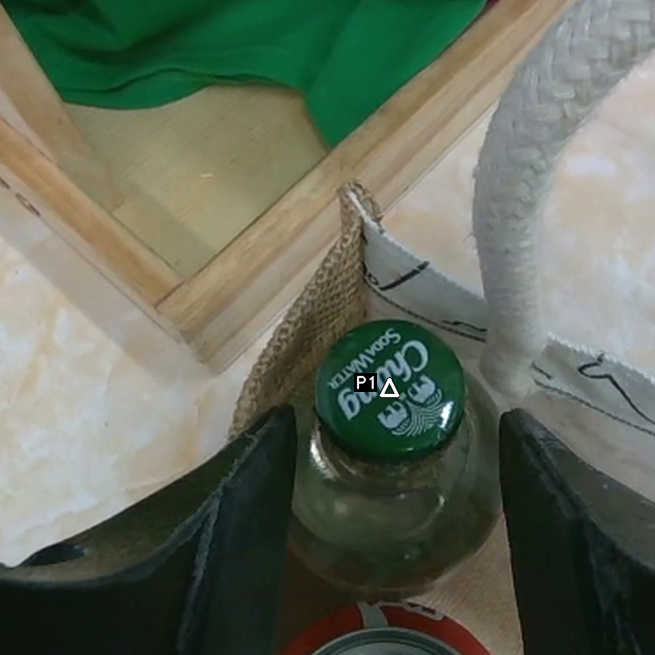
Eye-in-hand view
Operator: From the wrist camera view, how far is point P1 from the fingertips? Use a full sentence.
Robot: Measured from the fingertips, point P1 is 3.0cm away.
